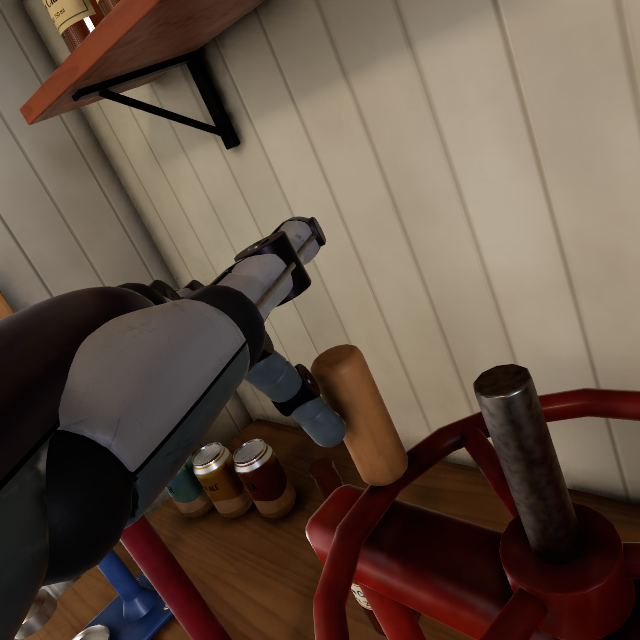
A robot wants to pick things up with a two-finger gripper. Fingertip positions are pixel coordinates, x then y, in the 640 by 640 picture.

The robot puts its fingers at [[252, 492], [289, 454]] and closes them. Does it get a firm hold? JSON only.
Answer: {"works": false, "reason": "slips"}

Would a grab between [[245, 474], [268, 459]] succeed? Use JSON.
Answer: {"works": false, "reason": "too_narrow"}

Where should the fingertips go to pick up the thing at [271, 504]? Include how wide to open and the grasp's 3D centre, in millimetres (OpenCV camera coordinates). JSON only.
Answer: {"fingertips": [[233, 481], [280, 452]], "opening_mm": 87, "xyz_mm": [-99, 233, 883]}

